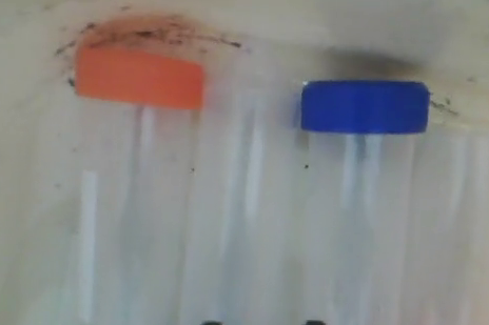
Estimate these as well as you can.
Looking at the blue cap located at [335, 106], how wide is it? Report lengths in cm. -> 1.3
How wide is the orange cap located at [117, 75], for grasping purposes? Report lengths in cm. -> 1.4
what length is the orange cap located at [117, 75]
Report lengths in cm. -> 3.4
